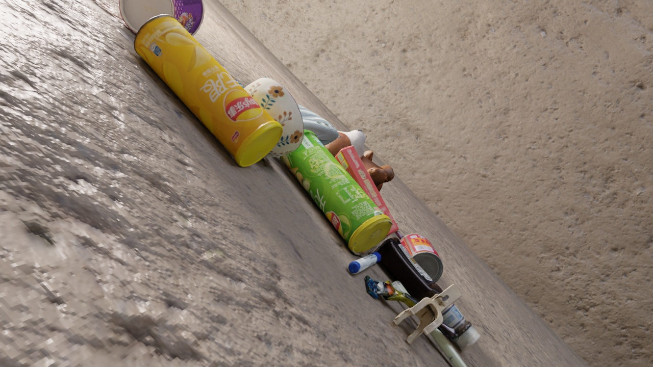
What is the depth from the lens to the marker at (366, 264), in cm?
64.2
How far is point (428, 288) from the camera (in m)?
0.701
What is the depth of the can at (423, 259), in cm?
82.9
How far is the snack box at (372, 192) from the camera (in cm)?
74.7
